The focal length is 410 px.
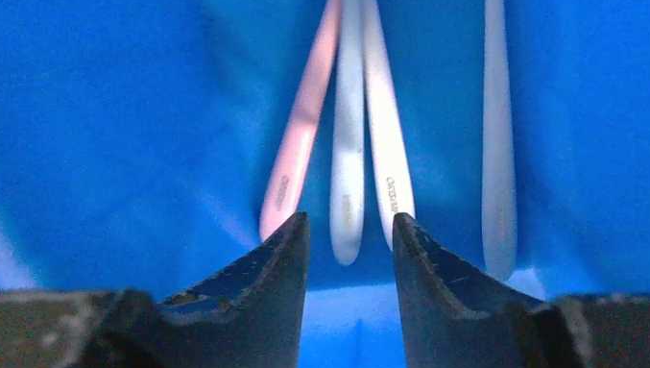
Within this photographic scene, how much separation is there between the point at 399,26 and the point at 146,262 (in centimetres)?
12.2

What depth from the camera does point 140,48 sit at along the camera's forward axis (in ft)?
0.44

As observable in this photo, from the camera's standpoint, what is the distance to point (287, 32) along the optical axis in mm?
168

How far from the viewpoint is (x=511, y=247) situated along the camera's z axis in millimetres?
179

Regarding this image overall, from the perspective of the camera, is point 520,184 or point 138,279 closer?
point 138,279

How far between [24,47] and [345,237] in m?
0.14

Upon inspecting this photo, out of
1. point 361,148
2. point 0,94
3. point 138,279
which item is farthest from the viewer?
point 361,148

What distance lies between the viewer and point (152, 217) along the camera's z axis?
5.25 inches

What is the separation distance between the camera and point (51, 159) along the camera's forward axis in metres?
0.10

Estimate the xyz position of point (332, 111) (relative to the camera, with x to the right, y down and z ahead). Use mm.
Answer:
(3, -31, 175)

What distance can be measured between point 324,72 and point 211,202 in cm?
6.9

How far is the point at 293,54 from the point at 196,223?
0.08 metres

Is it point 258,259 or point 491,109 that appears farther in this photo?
point 491,109

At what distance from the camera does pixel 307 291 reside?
8.47 inches

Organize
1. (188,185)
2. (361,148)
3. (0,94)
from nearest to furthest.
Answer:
1. (0,94)
2. (188,185)
3. (361,148)

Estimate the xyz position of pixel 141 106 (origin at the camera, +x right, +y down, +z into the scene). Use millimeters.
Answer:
(-58, -25, 133)

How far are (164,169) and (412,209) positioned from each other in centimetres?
10.2

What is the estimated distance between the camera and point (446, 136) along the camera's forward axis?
0.557 feet

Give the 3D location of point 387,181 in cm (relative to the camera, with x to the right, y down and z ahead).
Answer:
(2.7, -0.1, 17.7)

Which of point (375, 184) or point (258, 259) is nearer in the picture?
point (258, 259)

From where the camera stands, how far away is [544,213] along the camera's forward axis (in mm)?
160

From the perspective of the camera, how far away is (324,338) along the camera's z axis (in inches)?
7.35

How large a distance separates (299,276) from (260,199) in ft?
0.28
